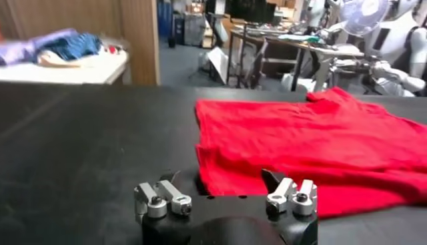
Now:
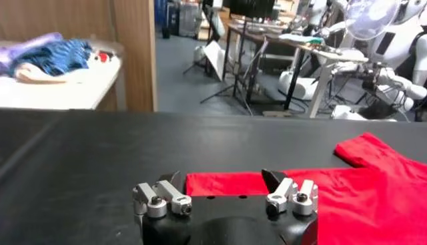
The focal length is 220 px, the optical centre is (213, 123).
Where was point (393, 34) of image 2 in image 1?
[388, 30]
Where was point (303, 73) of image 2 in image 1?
[304, 74]
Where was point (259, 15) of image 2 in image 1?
[259, 18]
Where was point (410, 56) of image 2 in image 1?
[406, 50]
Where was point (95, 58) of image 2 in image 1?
[105, 50]
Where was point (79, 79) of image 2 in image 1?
[91, 64]
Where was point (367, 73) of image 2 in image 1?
[363, 67]
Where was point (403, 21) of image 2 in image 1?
[397, 17]
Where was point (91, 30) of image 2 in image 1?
[101, 29]
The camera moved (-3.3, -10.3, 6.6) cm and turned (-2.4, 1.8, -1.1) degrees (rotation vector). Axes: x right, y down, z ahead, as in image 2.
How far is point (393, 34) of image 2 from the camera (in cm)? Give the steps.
Match in image 1: (388, 30)
Lens distortion: small
Corrected for the turn = (388, 30) rotated by (2.4, -1.8, 1.1) degrees = (382, 25)
Parallax in x = 382 - 393 = -11 px
Pixels from centre = 382 - 213 = 169 px
Depth = (focal length · move right - pixels from centre · move ahead) / parallax = (220 · (-3.3) - 169 · 6.6) / (-11) = (-726 - 1115.4) / (-11) = -1841.4 / (-11) = 167.4 cm
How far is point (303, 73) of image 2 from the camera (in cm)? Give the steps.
Match in image 1: (304, 74)
Lens distortion: small
Corrected for the turn = (304, 74) rotated by (2.4, -1.8, 1.1) degrees = (298, 67)
Parallax in y = 67 - 73 = -6 px, too small to triangulate
Depth by eye ≈ 304.4 cm
